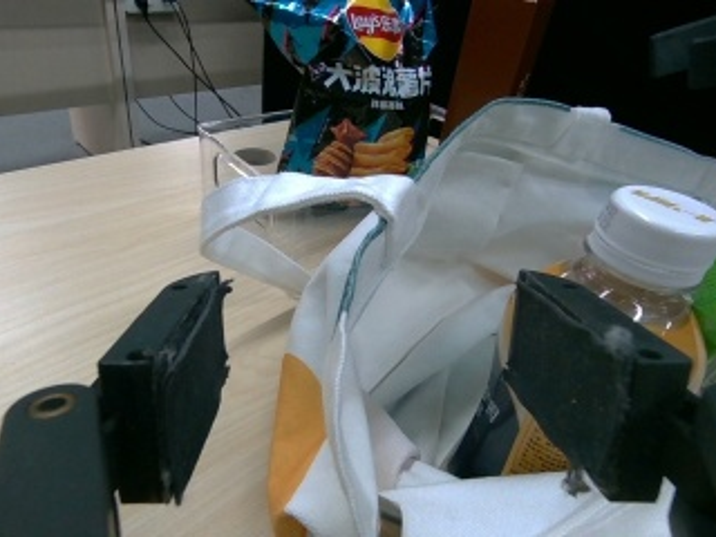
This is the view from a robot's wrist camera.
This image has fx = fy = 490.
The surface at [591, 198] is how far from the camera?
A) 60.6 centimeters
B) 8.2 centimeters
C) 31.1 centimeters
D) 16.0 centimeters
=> C
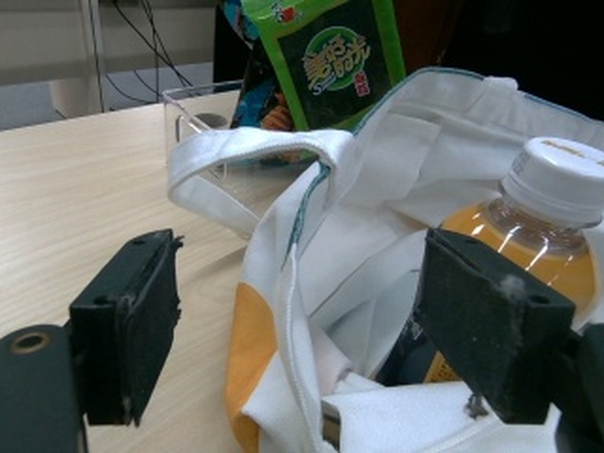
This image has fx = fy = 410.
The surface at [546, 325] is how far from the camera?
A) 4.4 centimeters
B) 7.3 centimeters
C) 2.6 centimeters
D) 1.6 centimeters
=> B
